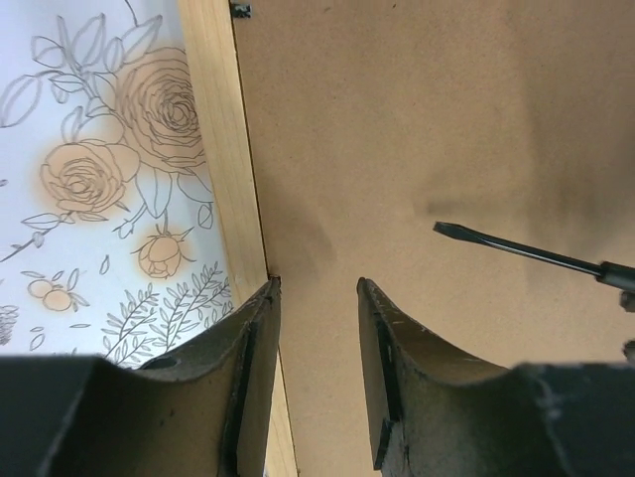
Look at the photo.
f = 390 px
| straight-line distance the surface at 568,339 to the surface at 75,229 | 25.5cm |
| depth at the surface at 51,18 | 12.0cm |
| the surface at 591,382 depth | 3.3cm |
